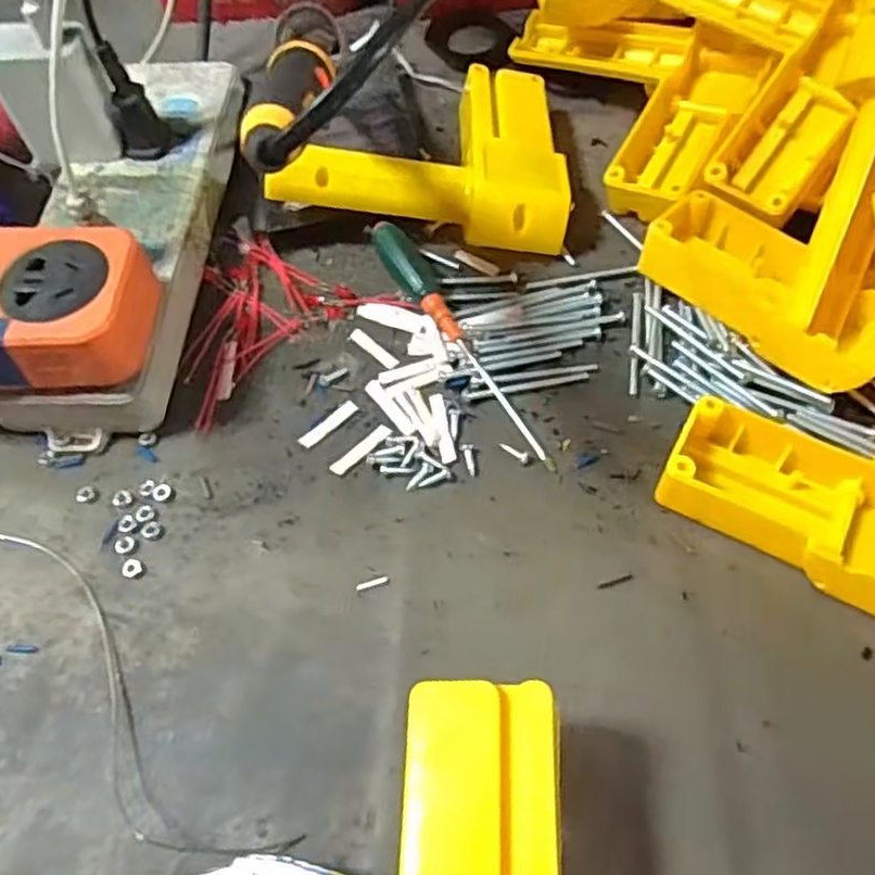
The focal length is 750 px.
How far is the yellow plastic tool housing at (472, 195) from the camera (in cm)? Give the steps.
Edge pixels: (265, 176), (567, 230)
Physical size parallel to the image plane ~ 15.8 cm
Apparent size = sqrt((567 - 265)**2 + (230 - 176)**2) = 307 px
Distance from the camera = focal length * physical size / apparent size = 750 * 15.8 / 307 = 38.6 cm
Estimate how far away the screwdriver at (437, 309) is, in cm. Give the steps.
Edge pixels: (375, 223), (552, 469)
Physical size parallel to the image plane ~ 13.7 cm
Apparent size = sqrt((552 - 375)**2 + (469 - 223)**2) = 303 px
Distance from the camera = focal length * physical size / apparent size = 750 * 13.7 / 303 = 33.9 cm
